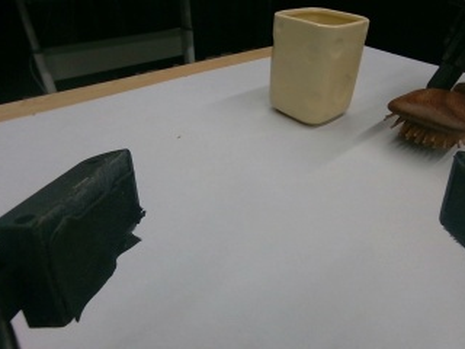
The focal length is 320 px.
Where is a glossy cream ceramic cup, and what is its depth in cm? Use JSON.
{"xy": [320, 34], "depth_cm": 30.1}
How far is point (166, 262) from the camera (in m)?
0.206
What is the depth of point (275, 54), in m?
0.345
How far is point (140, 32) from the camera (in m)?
1.851
